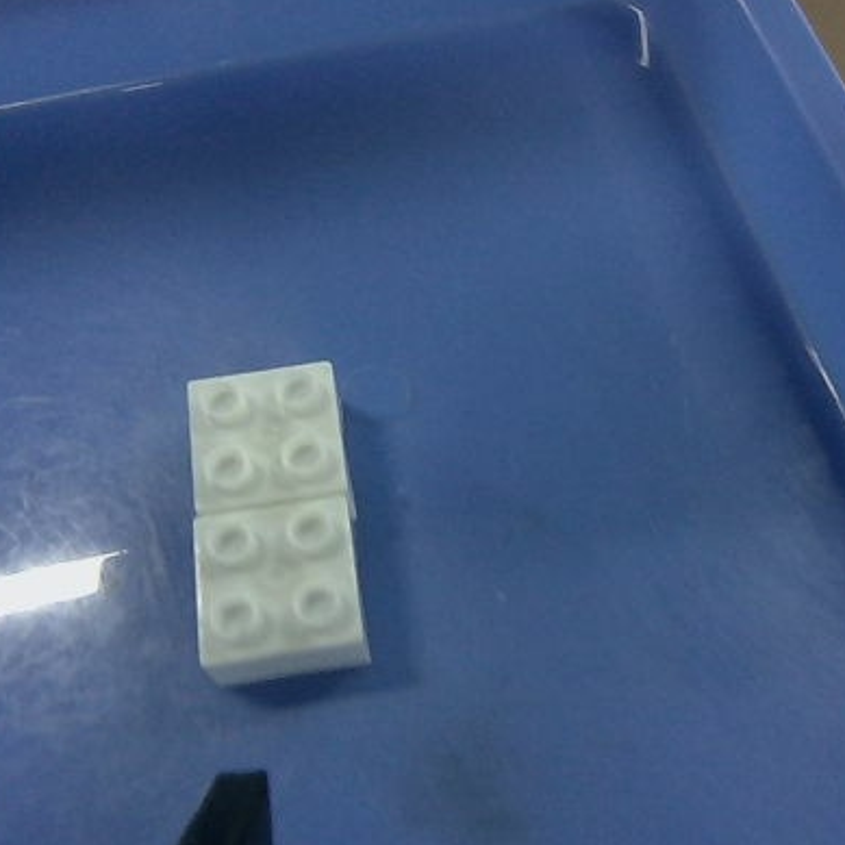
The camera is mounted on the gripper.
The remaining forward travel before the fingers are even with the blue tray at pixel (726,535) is 3 inches.
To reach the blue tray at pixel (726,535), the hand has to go right.
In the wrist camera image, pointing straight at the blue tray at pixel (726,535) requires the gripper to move up.
